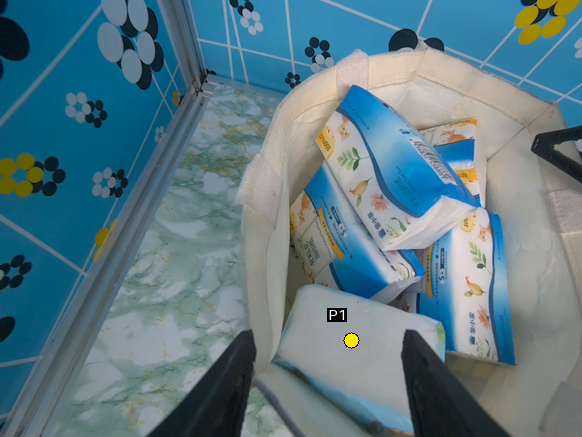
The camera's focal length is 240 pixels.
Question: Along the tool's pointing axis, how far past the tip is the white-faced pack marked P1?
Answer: 44 millimetres.

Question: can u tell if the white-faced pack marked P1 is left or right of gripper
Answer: Right.

